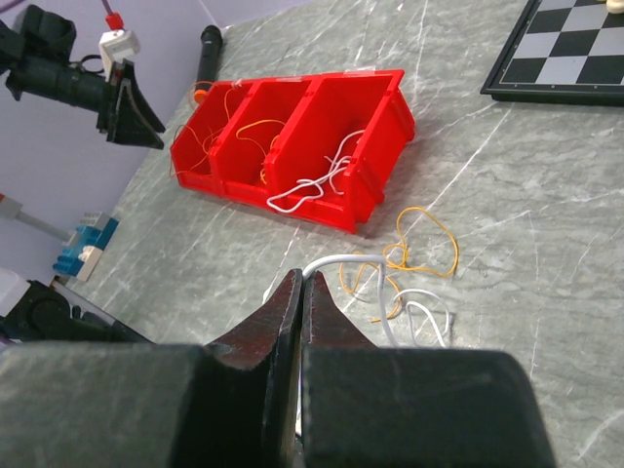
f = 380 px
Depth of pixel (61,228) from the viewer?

Around 74.4cm.

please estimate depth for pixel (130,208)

75.7cm or so.

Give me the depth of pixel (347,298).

40.4cm from the camera.

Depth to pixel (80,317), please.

Depth: 63.8cm.

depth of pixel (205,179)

Looks like 56.8cm.

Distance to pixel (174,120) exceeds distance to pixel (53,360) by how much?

Approximately 81.6cm.

